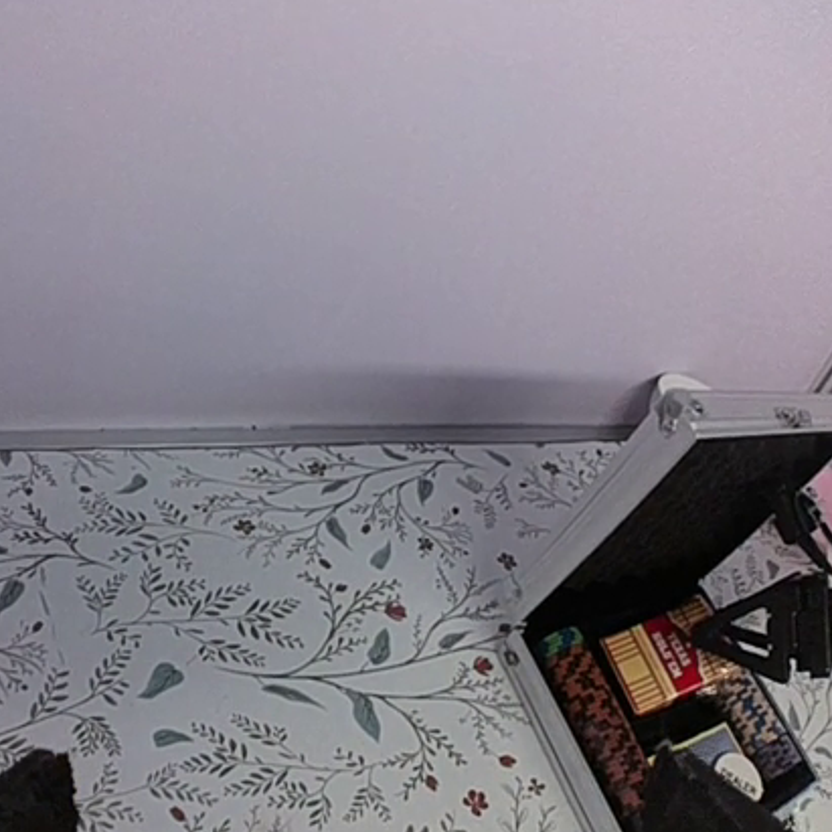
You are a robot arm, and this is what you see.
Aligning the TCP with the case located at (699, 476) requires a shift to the right.
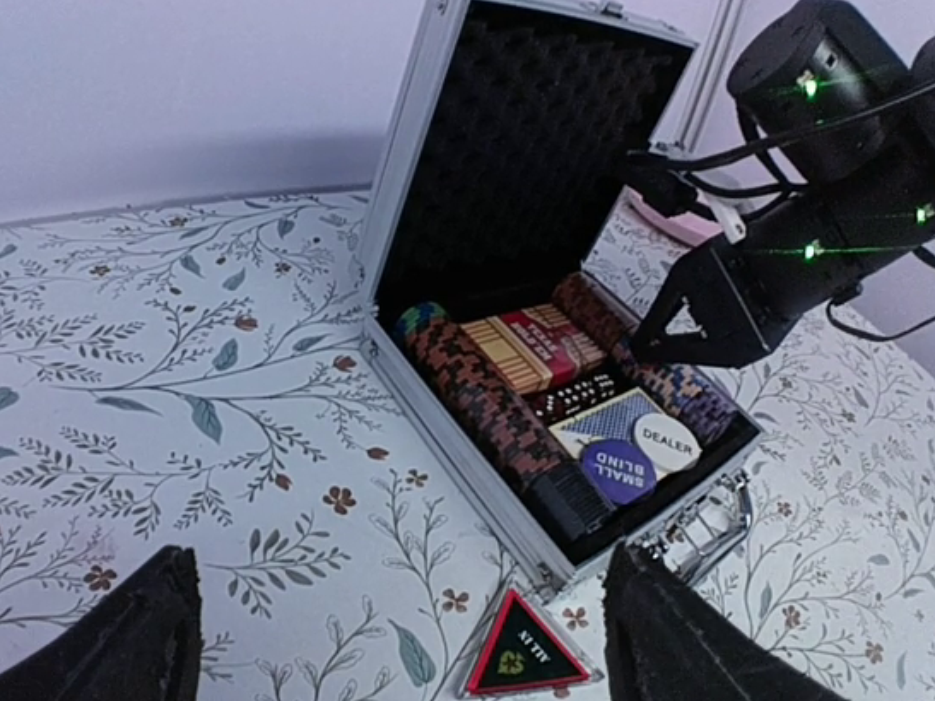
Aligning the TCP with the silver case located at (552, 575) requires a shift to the right.
